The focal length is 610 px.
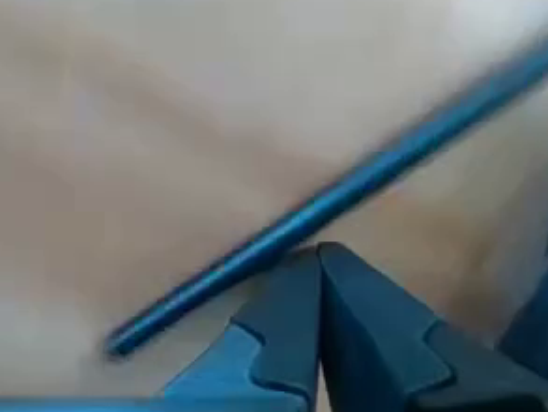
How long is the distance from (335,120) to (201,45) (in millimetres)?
26

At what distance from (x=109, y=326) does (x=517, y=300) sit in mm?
93

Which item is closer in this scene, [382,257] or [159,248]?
[159,248]

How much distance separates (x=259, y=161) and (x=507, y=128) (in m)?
0.053

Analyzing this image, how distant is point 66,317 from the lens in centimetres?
9.0

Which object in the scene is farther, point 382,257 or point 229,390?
point 382,257

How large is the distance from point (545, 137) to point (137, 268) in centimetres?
8.4

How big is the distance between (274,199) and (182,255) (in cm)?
1.7

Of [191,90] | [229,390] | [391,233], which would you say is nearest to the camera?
[229,390]

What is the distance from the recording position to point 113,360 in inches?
3.83

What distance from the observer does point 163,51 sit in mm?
80

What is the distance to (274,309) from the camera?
78mm

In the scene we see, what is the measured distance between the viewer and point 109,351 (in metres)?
0.096

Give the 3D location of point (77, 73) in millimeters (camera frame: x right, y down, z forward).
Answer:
(-25, -17, 76)

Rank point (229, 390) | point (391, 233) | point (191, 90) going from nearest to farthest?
point (229, 390) → point (191, 90) → point (391, 233)

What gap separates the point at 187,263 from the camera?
0.315ft

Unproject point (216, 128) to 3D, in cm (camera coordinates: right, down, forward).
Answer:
(-0.8, -1.1, 8.8)

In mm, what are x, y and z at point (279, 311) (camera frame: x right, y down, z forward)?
(1, 13, 77)

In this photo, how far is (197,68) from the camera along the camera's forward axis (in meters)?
0.083

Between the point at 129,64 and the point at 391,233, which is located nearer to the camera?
the point at 129,64

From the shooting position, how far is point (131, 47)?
78mm

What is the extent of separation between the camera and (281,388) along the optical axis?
6.0 cm
